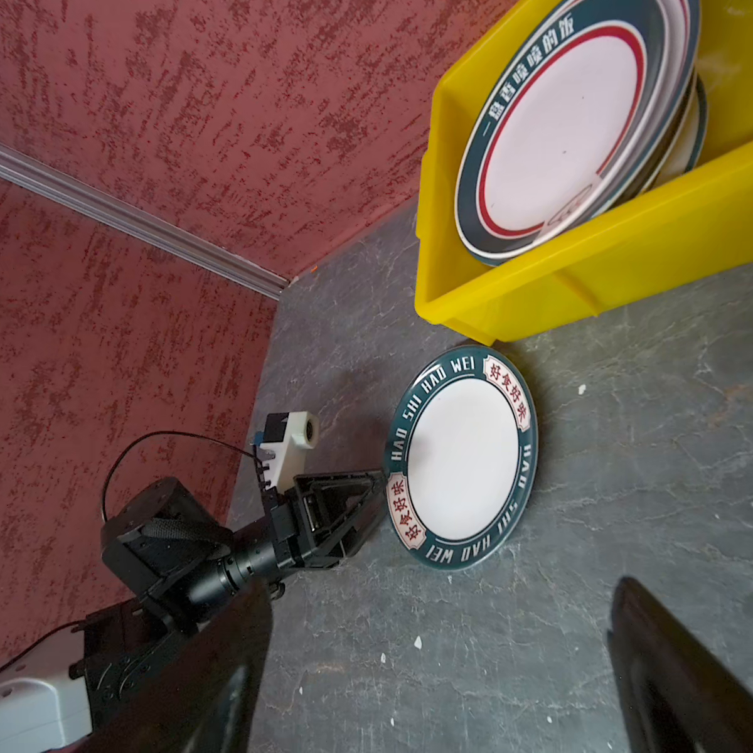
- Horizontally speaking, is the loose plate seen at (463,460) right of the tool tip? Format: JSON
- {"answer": true}
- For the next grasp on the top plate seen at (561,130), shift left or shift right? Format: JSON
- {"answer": "right"}
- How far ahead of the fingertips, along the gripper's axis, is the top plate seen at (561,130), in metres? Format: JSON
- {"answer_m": 0.284}
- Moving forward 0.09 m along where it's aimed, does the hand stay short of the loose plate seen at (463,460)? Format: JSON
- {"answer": true}
